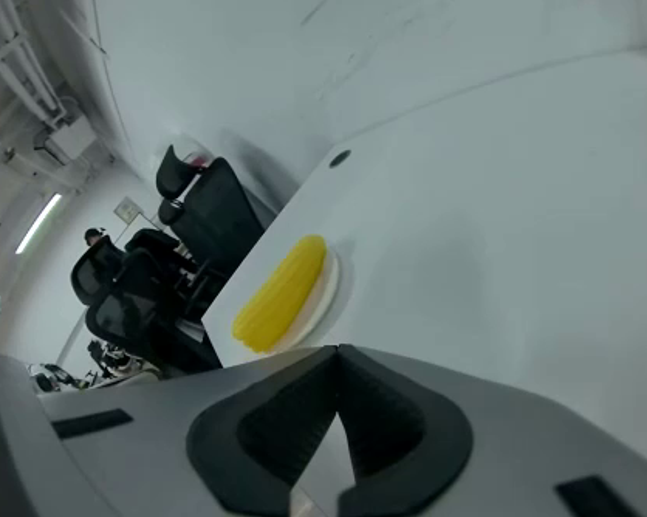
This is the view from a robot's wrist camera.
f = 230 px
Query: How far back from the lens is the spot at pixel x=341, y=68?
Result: 463 mm.
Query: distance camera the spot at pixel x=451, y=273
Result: 185 mm.
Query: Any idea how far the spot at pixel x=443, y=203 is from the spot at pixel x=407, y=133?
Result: 250 mm.
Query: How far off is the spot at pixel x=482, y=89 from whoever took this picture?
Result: 317 mm.
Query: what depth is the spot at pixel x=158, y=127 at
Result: 1430 mm.
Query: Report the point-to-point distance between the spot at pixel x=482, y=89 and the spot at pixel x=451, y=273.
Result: 404 mm.
